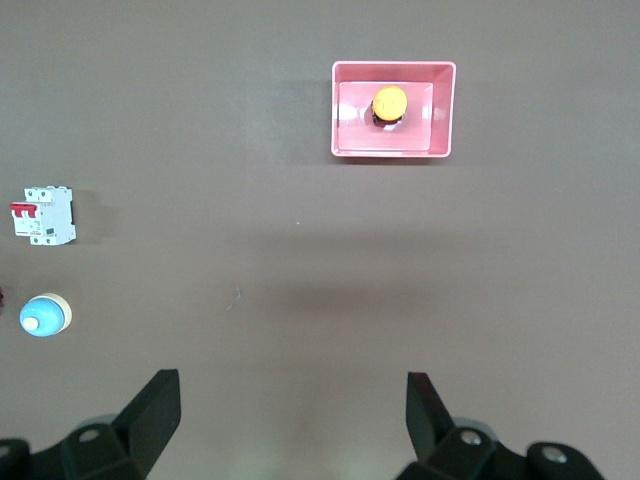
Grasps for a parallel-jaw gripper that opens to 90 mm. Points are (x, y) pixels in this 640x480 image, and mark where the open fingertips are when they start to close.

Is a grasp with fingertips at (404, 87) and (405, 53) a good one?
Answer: Yes

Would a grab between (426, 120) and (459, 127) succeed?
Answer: Yes

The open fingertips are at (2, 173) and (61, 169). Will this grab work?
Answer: No

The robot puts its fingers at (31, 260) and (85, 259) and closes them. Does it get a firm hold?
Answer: No

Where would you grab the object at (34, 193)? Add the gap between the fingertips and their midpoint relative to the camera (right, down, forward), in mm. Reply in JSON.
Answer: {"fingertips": [[41, 246], [42, 183]], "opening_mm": 88, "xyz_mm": [-387, -36, 528]}

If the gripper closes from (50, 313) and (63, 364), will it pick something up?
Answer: No

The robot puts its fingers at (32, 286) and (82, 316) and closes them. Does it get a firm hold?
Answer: No

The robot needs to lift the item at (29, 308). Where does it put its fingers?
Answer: [[32, 291], [63, 336]]

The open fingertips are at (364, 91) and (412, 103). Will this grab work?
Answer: Yes

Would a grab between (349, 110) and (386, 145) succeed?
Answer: No

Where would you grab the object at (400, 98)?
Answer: [[369, 89], [405, 125]]

